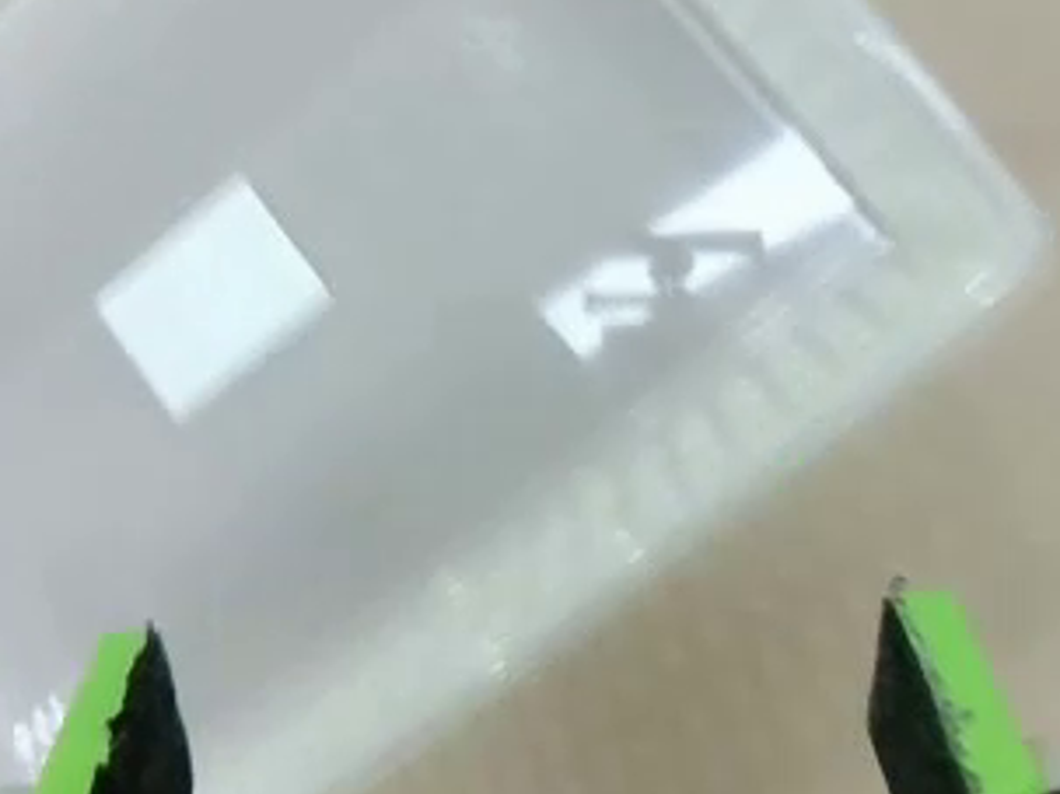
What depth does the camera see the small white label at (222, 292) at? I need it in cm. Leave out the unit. 29.1
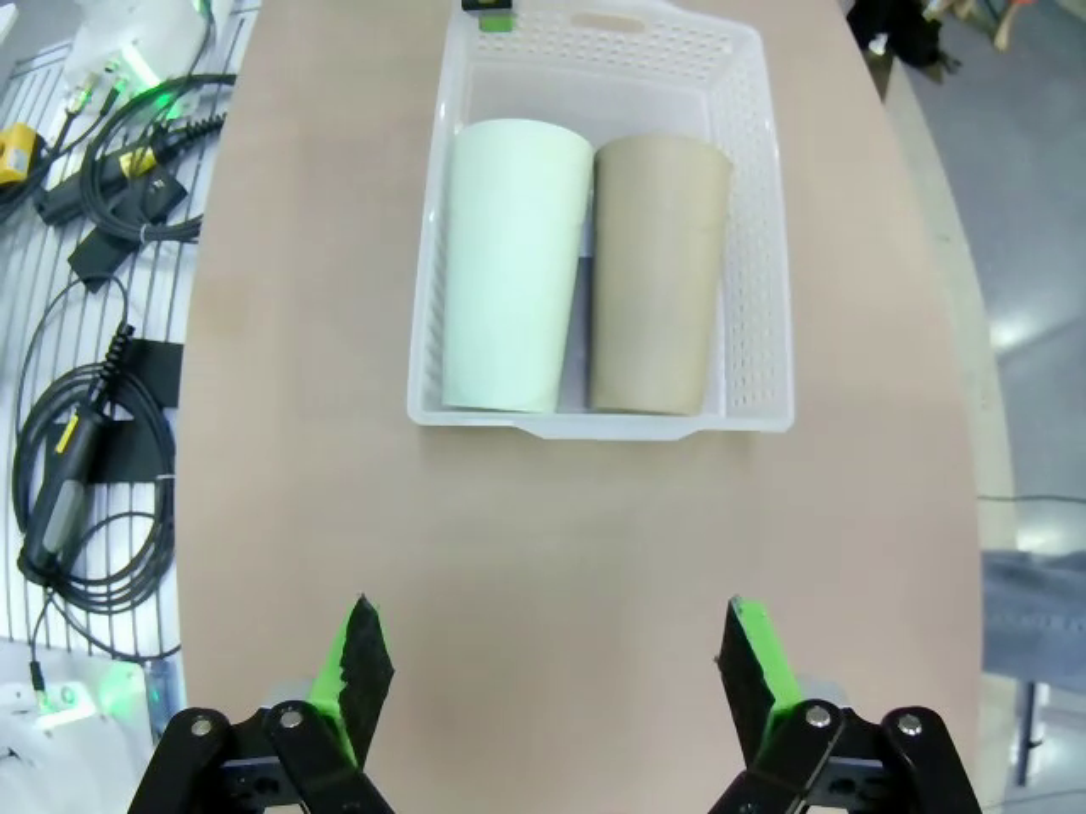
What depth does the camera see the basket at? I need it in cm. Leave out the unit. 39.5
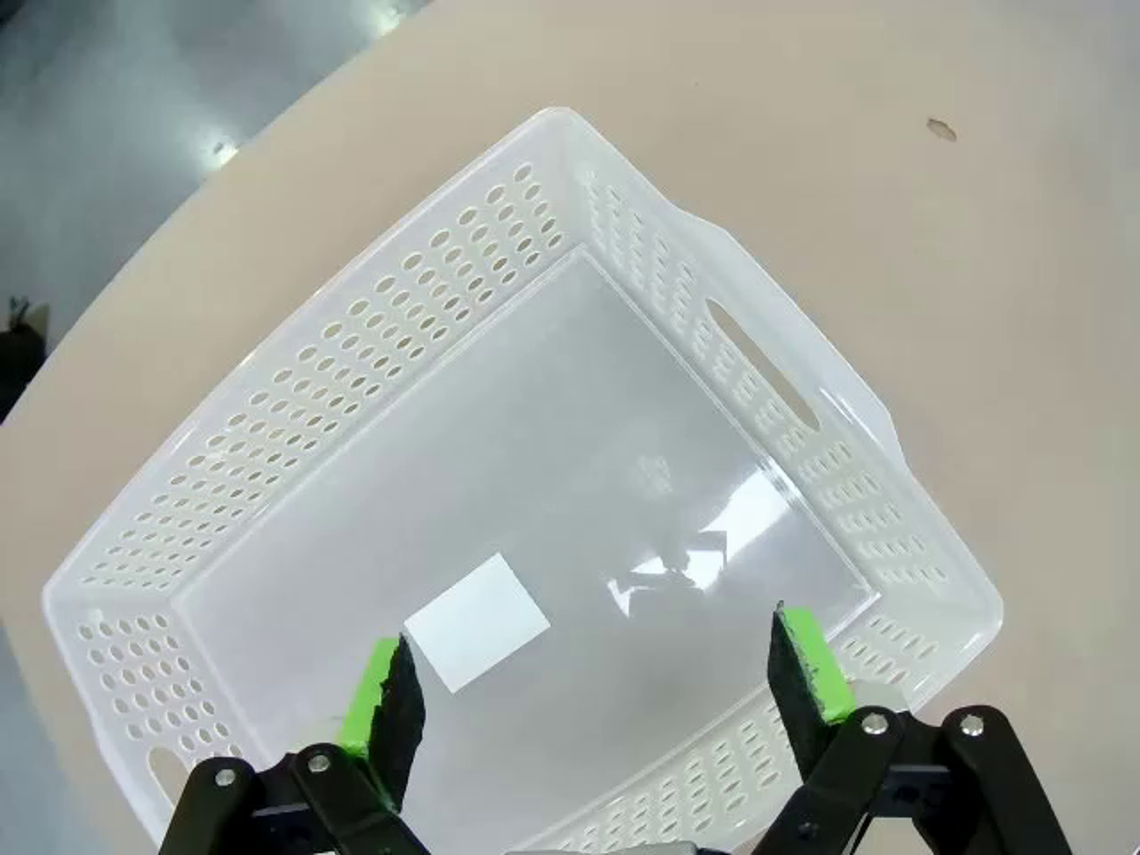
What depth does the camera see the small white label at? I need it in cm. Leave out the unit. 23.8
